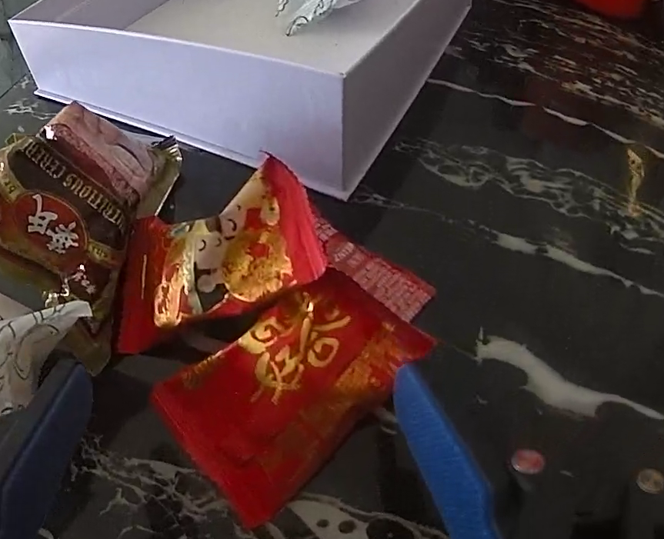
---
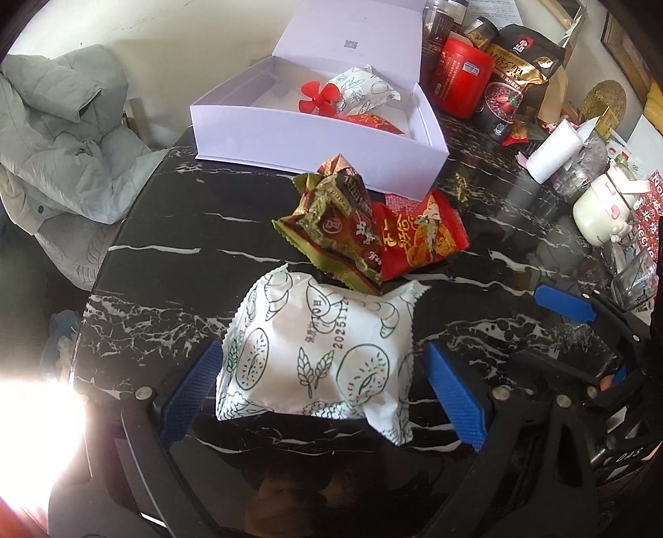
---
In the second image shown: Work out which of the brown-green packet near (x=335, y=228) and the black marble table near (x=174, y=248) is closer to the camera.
the brown-green packet
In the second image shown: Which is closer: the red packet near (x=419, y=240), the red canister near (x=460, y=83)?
the red packet
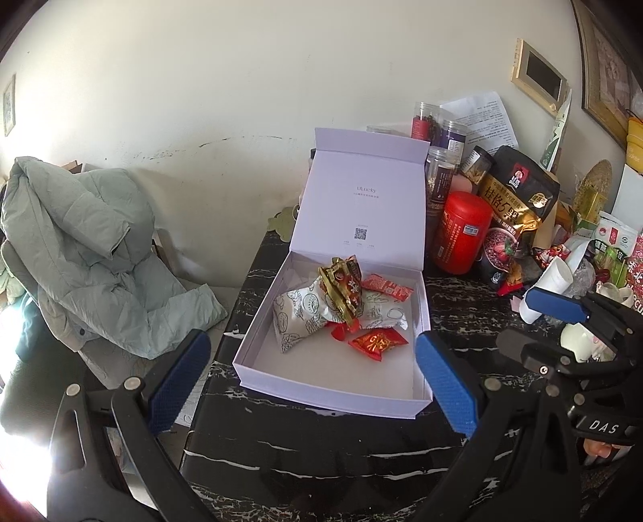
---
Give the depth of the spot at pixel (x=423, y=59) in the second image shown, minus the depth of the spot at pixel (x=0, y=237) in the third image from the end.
203 millimetres
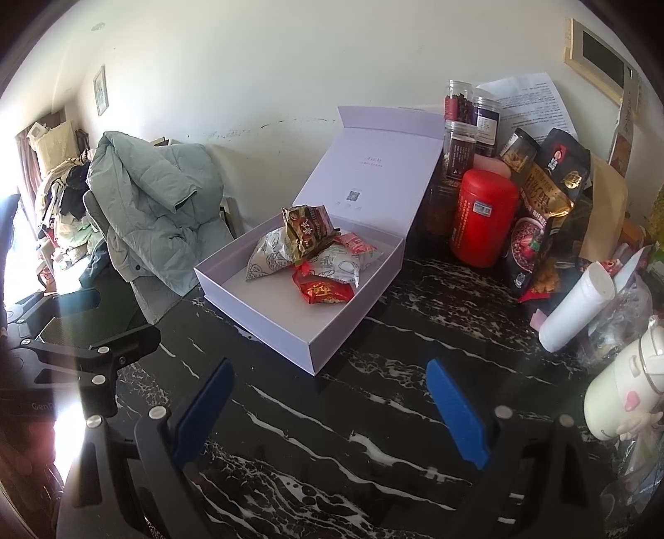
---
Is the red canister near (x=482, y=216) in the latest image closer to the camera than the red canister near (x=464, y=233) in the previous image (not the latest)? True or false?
true
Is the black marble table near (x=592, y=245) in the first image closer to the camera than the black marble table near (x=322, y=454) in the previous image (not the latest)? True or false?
true
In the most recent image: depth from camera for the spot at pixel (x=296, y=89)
540 millimetres
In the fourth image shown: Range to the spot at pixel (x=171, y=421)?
63 millimetres
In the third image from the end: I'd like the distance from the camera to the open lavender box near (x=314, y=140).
186 millimetres
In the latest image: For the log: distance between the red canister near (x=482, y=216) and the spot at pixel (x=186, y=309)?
484 millimetres
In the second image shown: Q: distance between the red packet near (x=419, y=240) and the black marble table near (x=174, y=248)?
175 millimetres
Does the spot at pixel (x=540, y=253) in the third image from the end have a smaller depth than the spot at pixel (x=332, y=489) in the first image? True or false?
false
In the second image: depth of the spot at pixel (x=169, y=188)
194 millimetres
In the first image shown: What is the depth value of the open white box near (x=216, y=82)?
175 millimetres
